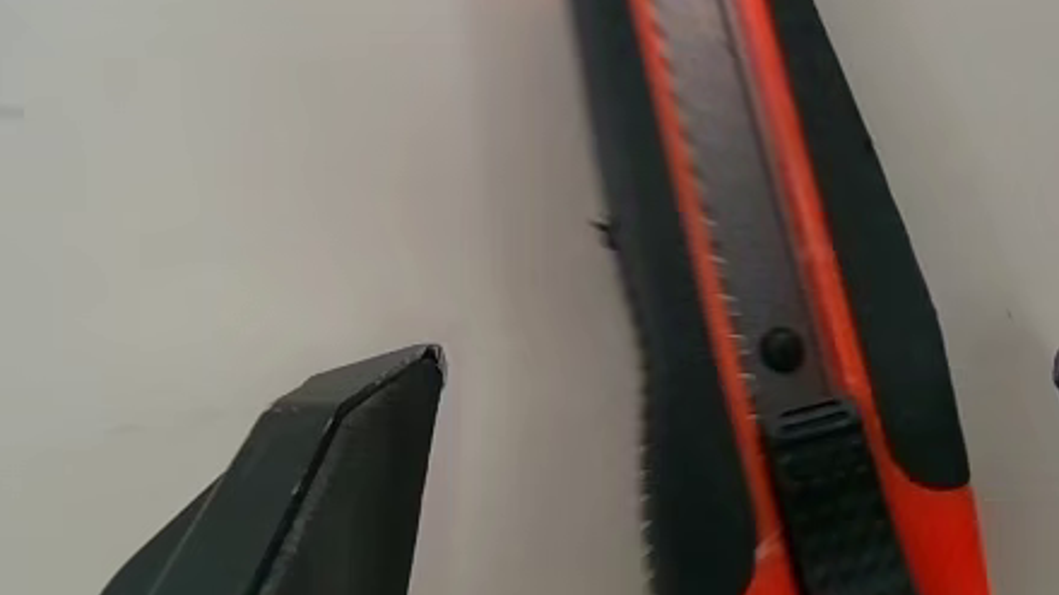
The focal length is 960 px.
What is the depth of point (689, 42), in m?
0.120
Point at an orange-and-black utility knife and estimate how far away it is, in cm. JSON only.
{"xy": [819, 581], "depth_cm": 10.0}
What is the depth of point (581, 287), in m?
0.122
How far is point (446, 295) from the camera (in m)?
0.121
